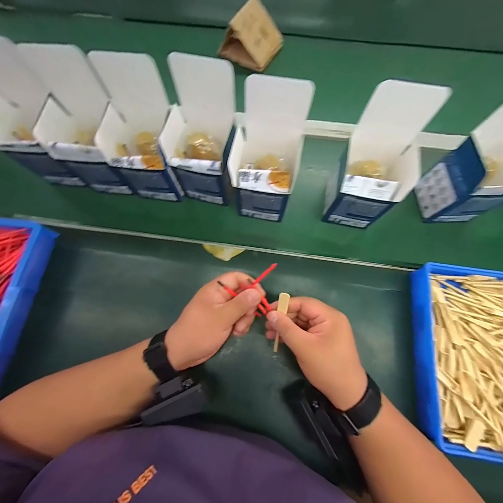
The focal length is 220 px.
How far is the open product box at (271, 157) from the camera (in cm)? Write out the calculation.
Edges: (281, 77), (253, 218)
True span ≈ 21.0 cm
Span in the image = √((281 − 253)² + (218 − 77)²) = 144 px
Distance = focal length × true span / span in the image = 220 × 21.0 / 144 = 32.1 cm
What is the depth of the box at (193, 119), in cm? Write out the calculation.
Edges: (202, 55), (190, 197)
True span ≈ 21.8 cm
Span in the image = √((202 − 190)² + (197 − 55)²) = 143 px
Distance = focal length × true span / span in the image = 220 × 21.8 / 143 = 33.5 cm
